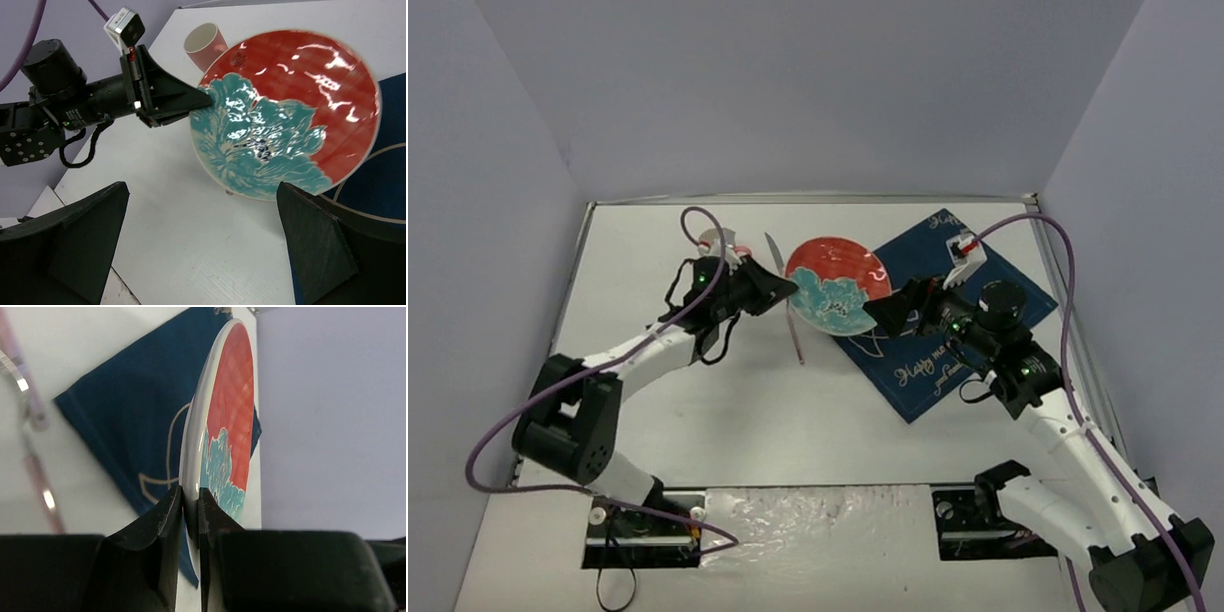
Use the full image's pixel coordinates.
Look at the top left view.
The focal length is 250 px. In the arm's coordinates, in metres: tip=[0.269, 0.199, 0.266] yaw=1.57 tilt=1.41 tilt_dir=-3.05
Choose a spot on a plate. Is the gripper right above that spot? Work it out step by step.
Plate: pixel (289, 121)
Going straight down, the gripper lands at: (295, 249)
Error right in the picture ≈ 0.041 m (measured parallel to the ground, though from here the point appears left of the landing spot)
Error up in the picture ≈ 0.121 m
Picture right, in the arm's axes = (cos(yaw), sin(yaw)) = (cos(1.57), sin(1.57)) = (0.001, 1.000)
Picture up, in the arm's axes = (-sin(yaw), cos(yaw)) = (-1.000, 0.001)
Move = error right · picture right + error up · picture up = 0.041 · (0.001, 1.000) + 0.121 · (-1.000, 0.001) = (-0.121, 0.041) m
New position = tip + move = (0.269, 0.199) + (-0.121, 0.041) = (0.148, 0.240) m
Length of the move = √((-0.121)² + 0.041²) = 0.128 m
Lined up (within 0.02 m)? 0.128 ≥ 0.02, so no
